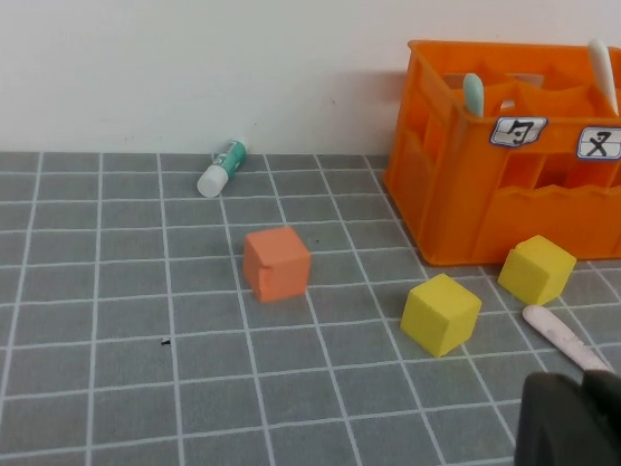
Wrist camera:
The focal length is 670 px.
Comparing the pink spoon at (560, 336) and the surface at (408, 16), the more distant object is the surface at (408, 16).
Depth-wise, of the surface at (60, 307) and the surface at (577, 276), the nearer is the surface at (60, 307).
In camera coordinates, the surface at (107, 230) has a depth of 51.8 centimetres.
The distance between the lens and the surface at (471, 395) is 42.7 centimetres.
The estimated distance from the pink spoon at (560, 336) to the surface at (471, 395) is 9.9 centimetres.
